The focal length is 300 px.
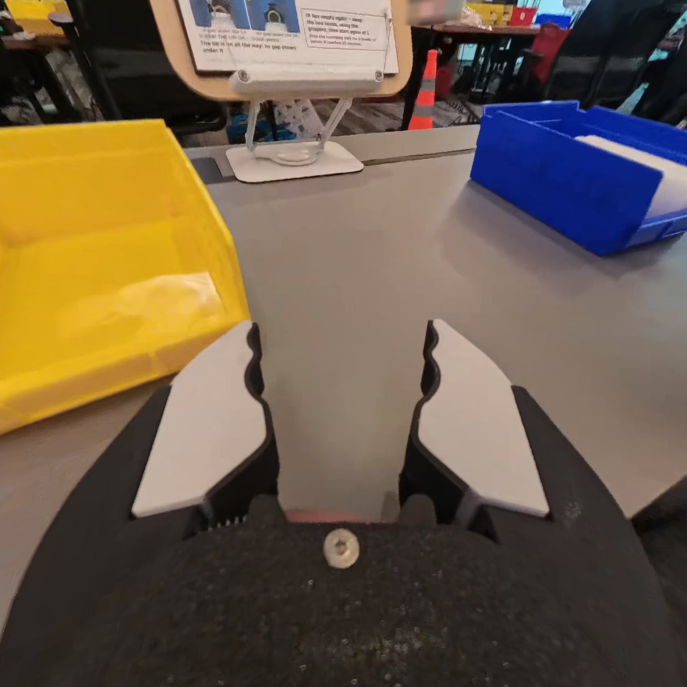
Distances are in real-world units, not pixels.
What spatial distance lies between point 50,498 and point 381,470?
19.7cm

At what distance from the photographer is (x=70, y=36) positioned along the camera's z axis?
47.37 inches

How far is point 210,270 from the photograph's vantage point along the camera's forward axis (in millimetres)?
299

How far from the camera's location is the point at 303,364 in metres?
0.246

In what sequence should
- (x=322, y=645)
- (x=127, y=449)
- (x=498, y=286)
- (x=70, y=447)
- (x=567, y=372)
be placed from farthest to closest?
(x=498, y=286) > (x=567, y=372) > (x=70, y=447) > (x=127, y=449) > (x=322, y=645)

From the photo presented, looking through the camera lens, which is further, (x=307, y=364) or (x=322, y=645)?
(x=307, y=364)

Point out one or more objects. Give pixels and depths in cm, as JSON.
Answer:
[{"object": "white stand", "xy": [294, 161], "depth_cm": 52.1}, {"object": "blue bin", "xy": [558, 180], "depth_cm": 38.6}, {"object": "yellow bin", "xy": [99, 264], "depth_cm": 31.9}, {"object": "bottle", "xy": [679, 188], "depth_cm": 37.5}, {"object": "orange cone", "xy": [426, 92], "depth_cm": 169.3}]

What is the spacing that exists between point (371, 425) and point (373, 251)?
0.744 feet

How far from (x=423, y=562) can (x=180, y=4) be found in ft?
1.762

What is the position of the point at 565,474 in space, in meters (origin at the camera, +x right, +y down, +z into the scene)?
(0.048, 0.028, 0.064)

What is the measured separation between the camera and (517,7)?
233.6 centimetres

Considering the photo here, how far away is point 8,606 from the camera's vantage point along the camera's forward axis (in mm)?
144

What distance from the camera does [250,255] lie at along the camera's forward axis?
346 millimetres

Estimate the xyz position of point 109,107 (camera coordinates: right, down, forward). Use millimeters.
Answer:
(-1024, -1031, 1302)

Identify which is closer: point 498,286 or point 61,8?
point 498,286

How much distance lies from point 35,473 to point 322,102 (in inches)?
182.56

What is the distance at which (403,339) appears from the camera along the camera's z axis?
270 mm

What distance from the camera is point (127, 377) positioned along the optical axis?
193 millimetres
